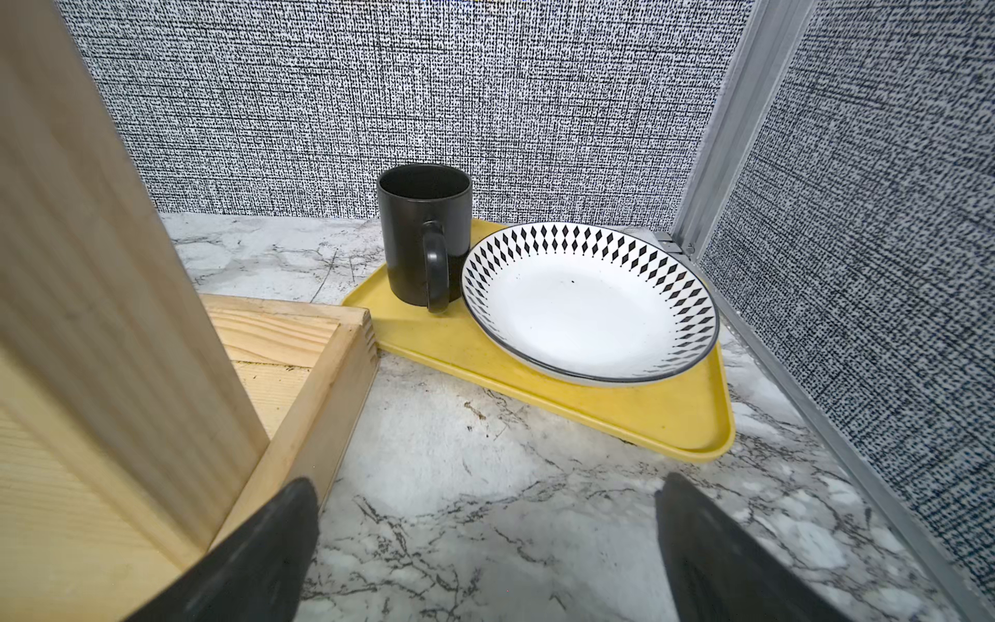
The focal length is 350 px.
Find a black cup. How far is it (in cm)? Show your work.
Location: (409, 186)
Edges: (424, 164), (424, 306)
Apparent size = 306 - 164 = 142 px
Real size: about 12.0 cm
Distance from the camera = focal length * real size / apparent size = 350 * 12.0 / 142 = 29.6 cm
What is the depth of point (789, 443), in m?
0.22
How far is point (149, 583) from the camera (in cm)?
15.7
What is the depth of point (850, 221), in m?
0.30
